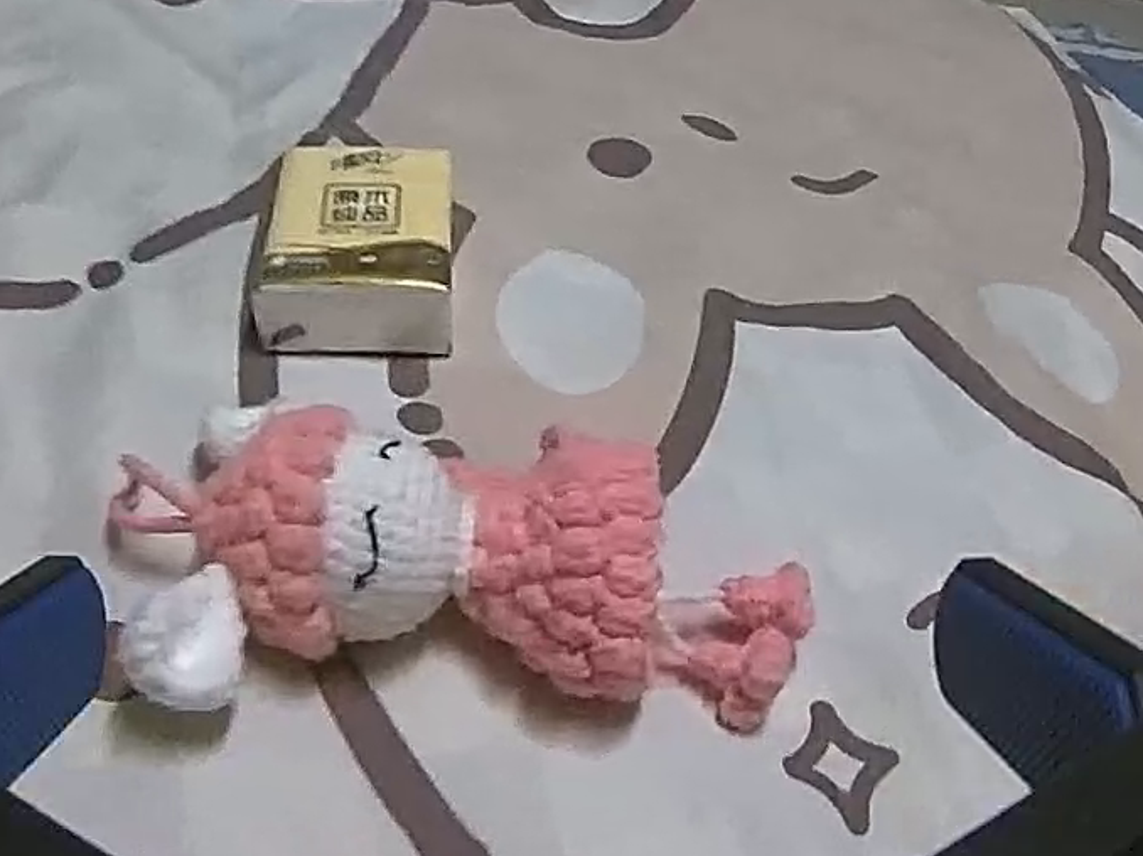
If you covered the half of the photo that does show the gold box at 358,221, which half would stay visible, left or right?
Right.
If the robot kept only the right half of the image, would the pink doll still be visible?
No.
